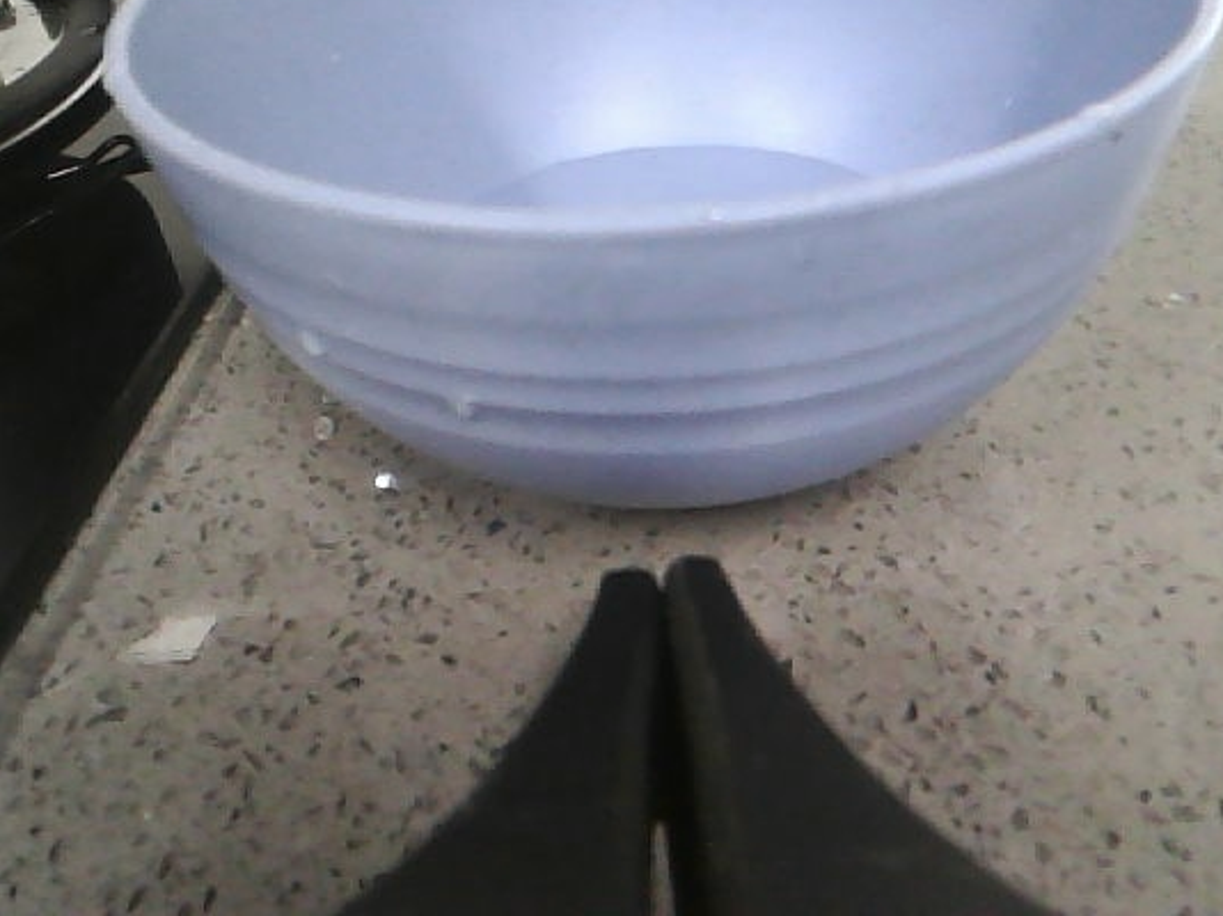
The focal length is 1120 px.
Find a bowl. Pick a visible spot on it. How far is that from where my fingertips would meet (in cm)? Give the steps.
Where the fingertips would meet: pixel (672, 647), depth ≈ 11.7 cm
Bowl: pixel (660, 170), depth ≈ 23.7 cm
Forward = object depth − fingertip depth = 23.7 − 11.7 = 12.0 cm
Right of the fingertips ≈ -0.2 cm
Down from the fingertips ≈ -6.8 cm
Straight-line distance = √(forward² + right² + down²) = √(12.0² + (-0.2)² + (-6.8)²) = 13.8 cm
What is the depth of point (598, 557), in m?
0.169
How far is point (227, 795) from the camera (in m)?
0.141
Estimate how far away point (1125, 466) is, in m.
0.179
